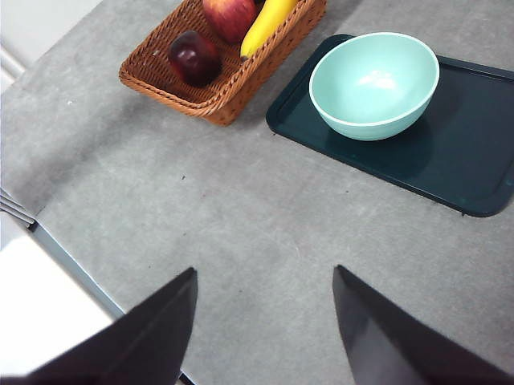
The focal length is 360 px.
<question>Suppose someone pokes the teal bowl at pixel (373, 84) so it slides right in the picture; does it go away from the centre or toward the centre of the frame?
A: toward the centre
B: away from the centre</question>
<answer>B</answer>
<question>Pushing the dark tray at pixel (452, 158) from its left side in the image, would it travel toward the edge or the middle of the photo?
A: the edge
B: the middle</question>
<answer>A</answer>
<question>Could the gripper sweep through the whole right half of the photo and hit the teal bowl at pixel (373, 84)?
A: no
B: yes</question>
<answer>B</answer>
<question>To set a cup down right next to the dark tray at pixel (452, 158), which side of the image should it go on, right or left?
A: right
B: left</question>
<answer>A</answer>
